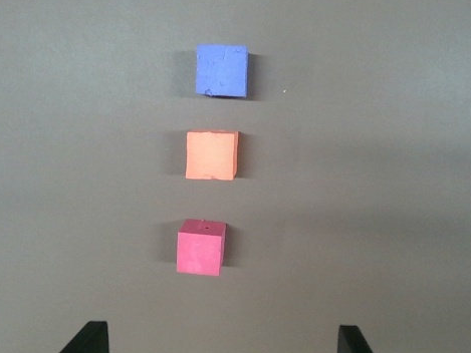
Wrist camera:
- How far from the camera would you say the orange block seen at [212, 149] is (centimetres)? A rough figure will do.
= 50
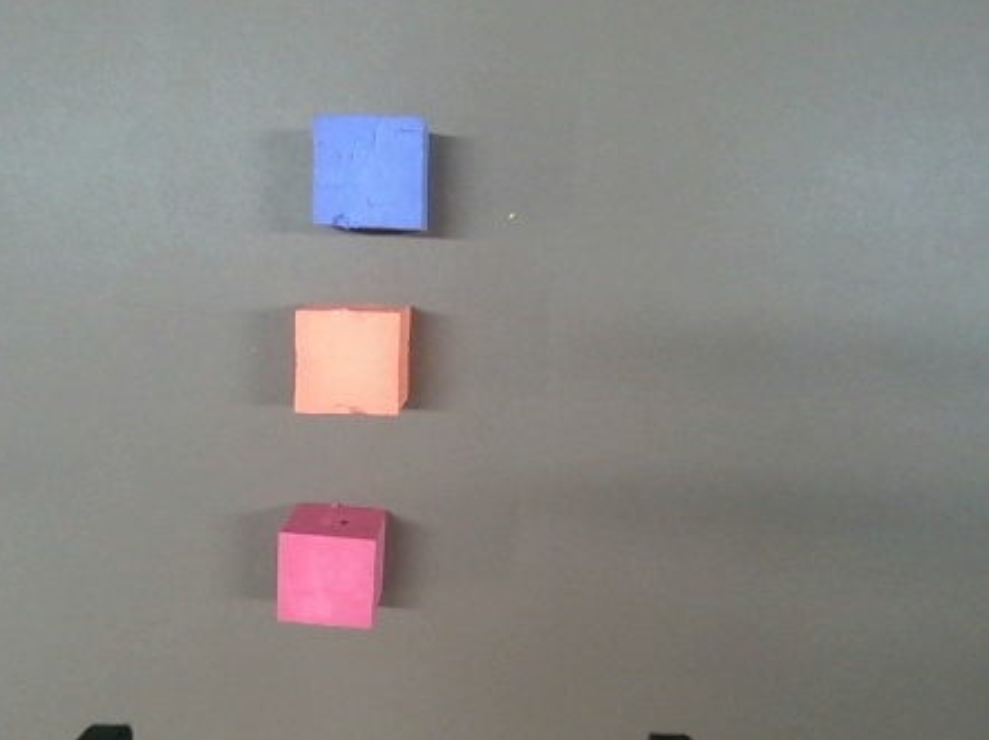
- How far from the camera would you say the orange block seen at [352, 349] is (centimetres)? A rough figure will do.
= 50
